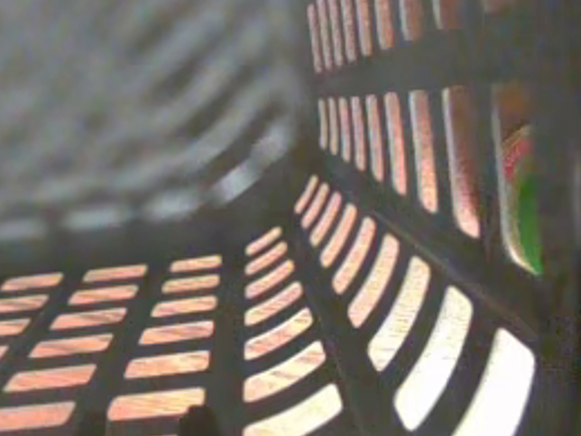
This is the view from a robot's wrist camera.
Give the depth of point x=61, y=216 relative to the camera. No need to be exact.
31 centimetres

Give the depth of point x=135, y=52 relative to the camera. No need to be exact.
30 centimetres

I want to know how far point x=32, y=252 is from the camera. No need to be exact.
32 centimetres

At what distance from the camera does point x=21, y=257 appear? No need to be exact.
32 centimetres

Could you estimate how far point x=182, y=133 is from the camera? No need to be exact.
31 centimetres

I want to know how far point x=196, y=122 is from the camera. No need to be exact.
31 centimetres

What's the distance from my viewpoint to point x=214, y=162? No need to be exact.
31 centimetres

